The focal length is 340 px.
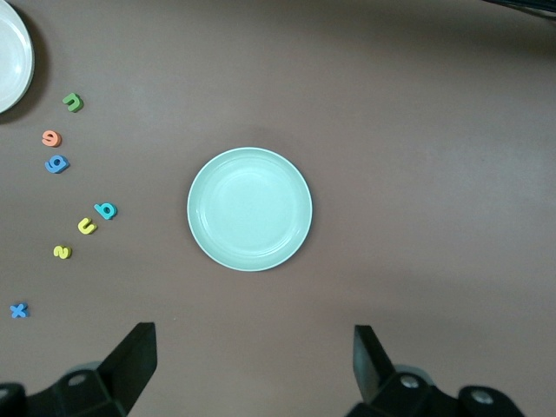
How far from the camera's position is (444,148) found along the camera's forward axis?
0.542 m

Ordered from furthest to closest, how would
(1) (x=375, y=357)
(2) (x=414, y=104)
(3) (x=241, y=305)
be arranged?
(3) (x=241, y=305)
(2) (x=414, y=104)
(1) (x=375, y=357)

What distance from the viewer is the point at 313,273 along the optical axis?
1.861 feet

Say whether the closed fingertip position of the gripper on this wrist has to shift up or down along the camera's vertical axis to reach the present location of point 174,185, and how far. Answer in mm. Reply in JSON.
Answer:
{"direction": "up", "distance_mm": 100}

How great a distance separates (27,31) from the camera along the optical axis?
1.713 ft

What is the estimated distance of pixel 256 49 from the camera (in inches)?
21.01

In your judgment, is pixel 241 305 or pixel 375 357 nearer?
pixel 375 357

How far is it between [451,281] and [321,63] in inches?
16.50

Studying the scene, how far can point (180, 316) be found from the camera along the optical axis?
1.908ft

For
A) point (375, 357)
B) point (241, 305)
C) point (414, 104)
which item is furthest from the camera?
point (241, 305)

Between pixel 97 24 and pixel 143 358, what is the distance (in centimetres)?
58.9

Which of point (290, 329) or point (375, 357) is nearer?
point (375, 357)

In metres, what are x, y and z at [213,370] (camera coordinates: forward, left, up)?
(0.590, 0.118, -0.283)

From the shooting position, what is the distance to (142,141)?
553mm

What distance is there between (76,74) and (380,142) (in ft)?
1.672

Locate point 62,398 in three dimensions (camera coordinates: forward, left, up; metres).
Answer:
(0.096, 0.063, -0.054)

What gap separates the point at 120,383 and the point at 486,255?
1.959 feet

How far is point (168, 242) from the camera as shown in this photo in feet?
1.867

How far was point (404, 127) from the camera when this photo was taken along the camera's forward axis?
54.0 cm

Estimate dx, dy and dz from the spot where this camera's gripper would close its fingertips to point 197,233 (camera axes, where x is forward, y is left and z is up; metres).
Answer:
(0.382, 0.123, 0.022)

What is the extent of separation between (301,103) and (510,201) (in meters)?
0.377

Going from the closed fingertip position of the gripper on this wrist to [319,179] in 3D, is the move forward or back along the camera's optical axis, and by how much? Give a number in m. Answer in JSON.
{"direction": "forward", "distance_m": 0.388}

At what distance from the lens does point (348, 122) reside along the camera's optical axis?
541mm

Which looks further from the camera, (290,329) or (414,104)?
(290,329)

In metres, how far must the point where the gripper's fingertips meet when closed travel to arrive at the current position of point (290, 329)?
0.441

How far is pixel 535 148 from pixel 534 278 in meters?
0.215

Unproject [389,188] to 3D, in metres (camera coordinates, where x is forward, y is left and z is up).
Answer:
(0.550, -0.179, 0.036)
